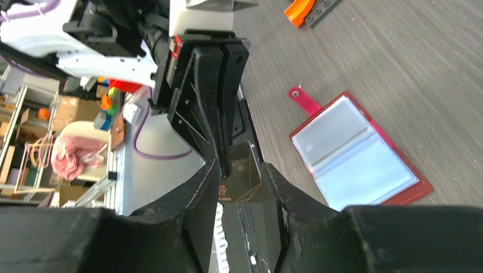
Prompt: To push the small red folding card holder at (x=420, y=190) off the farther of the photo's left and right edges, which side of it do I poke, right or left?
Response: right

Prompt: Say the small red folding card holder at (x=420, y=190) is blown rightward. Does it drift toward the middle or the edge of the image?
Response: the edge

